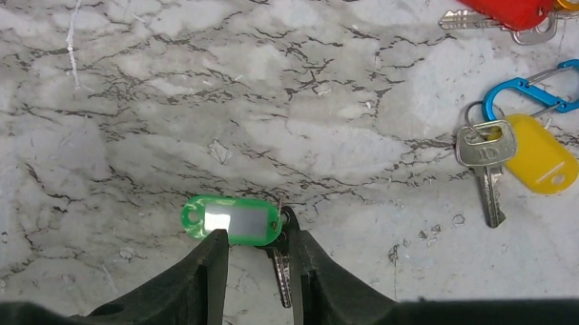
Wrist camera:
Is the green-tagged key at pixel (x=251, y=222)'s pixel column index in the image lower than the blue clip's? yes
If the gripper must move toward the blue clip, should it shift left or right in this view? right
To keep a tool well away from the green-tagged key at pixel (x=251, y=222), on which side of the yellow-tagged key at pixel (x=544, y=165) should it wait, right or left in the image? right
